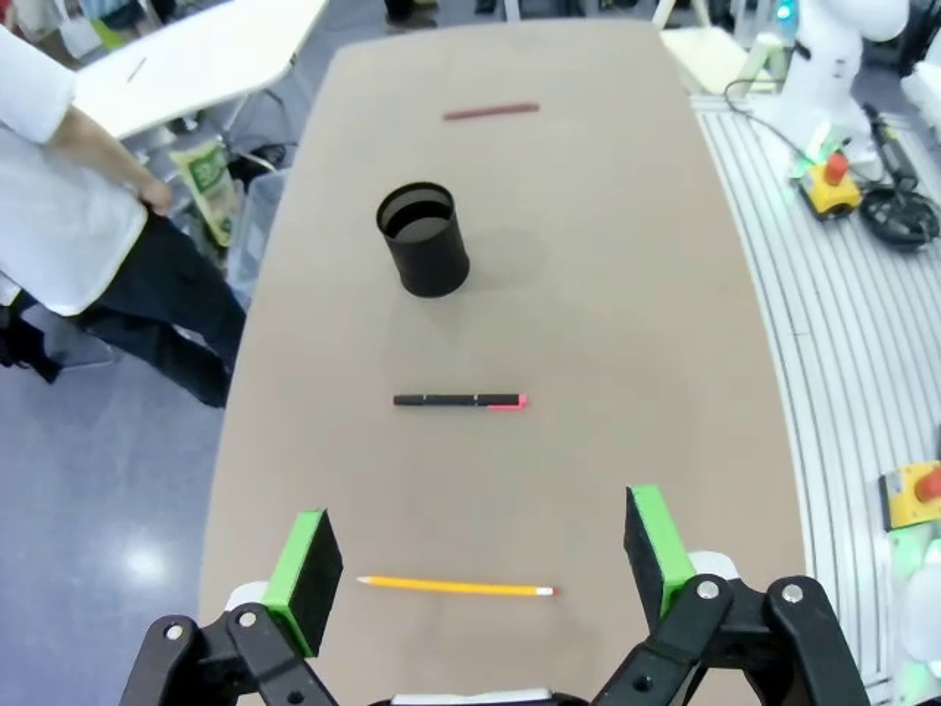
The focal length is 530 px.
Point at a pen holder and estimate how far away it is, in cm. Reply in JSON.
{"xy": [424, 239], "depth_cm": 55.7}
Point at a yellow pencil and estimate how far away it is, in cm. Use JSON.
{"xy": [456, 587], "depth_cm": 44.7}
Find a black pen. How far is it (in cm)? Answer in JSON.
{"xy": [456, 399], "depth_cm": 52.6}
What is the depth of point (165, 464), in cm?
162.7
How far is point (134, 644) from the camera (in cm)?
135.1
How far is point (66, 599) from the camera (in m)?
1.44
